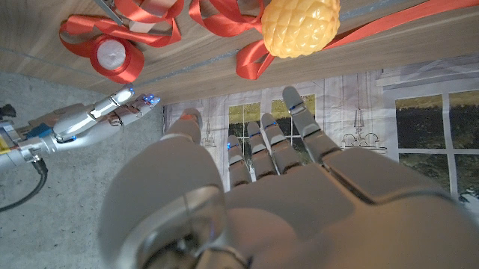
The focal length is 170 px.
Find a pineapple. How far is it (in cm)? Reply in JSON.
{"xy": [300, 22], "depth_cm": 20.3}
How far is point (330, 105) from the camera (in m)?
0.517
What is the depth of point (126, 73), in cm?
35.7
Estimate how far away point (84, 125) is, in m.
0.275
